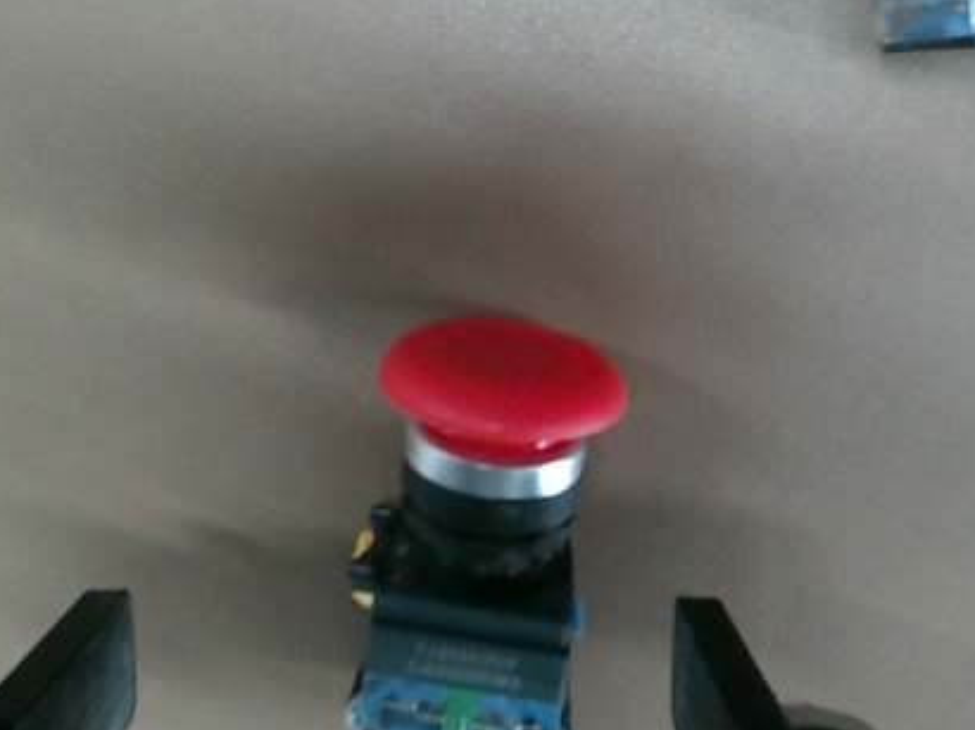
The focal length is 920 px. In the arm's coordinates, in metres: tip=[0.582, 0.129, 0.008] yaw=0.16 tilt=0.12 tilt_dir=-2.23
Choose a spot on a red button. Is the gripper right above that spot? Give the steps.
Red button: pixel (500, 388)
Going straight down, the gripper lands at: (411, 619)
Gap right in the picture ~ 0.017 m
Gap up in the picture ~ 0.048 m
Picture right, in the arm's axes = (cos(yaw), sin(yaw)) = (cos(0.16), sin(0.16)) = (0.987, 0.159)
Picture up, in the arm's axes = (-sin(yaw), cos(yaw)) = (-0.159, 0.987)
Move = gap right * picture right + gap up * picture up = 0.017 * (0.987, 0.159) + 0.048 * (-0.159, 0.987) = (0.009, 0.050) m
Goal = tip + move = (0.582, 0.129) + (0.009, 0.050) = (0.591, 0.179) m
Distance to move = sqrt(0.009**2 + 0.050**2) = 0.051 m
Lined up (within 0.02 m)? 0.051 >= 0.02, so no
